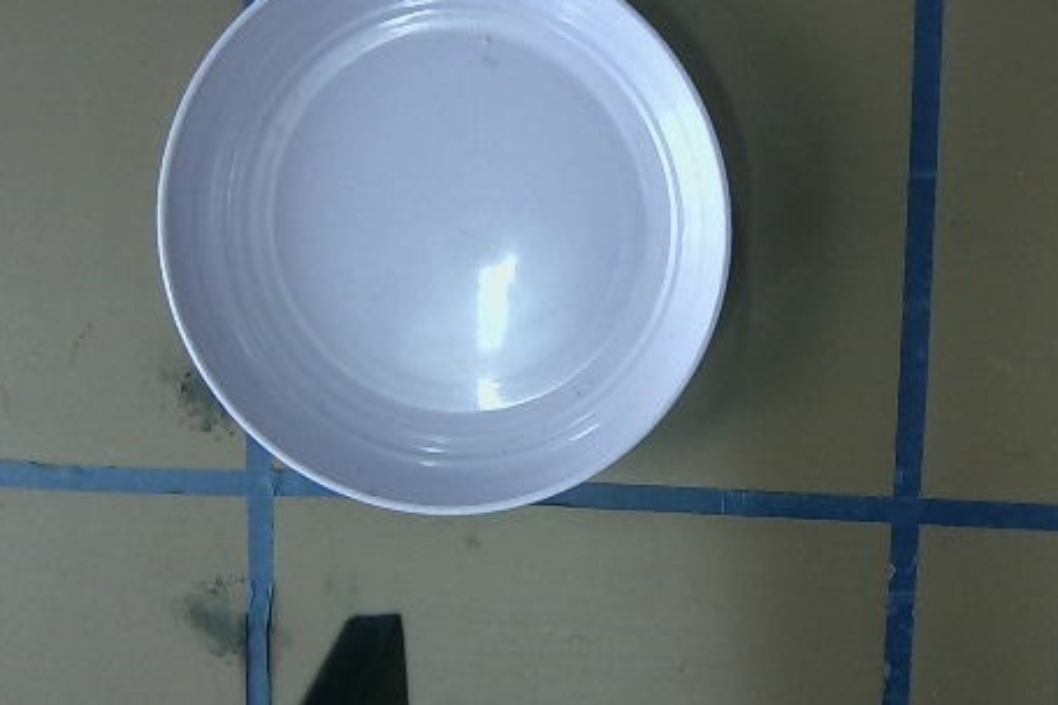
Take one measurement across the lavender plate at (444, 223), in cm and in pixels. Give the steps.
True size ≈ 20.0 cm
Edge pixels: (158, 223), (729, 223)
Size in pixels = 729 - 158 = 571 px
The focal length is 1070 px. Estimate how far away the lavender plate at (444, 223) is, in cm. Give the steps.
Depth = focal length × true size / size in pixels = 1070 × 20.0 / 571 = 37.5 cm
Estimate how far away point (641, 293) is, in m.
0.387
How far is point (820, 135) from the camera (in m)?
0.383
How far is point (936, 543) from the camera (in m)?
0.391
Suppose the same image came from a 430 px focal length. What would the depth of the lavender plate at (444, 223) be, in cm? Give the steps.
Depth = focal length × true size / size in pixels = 430 × 20.0 / 571 = 15.1 cm
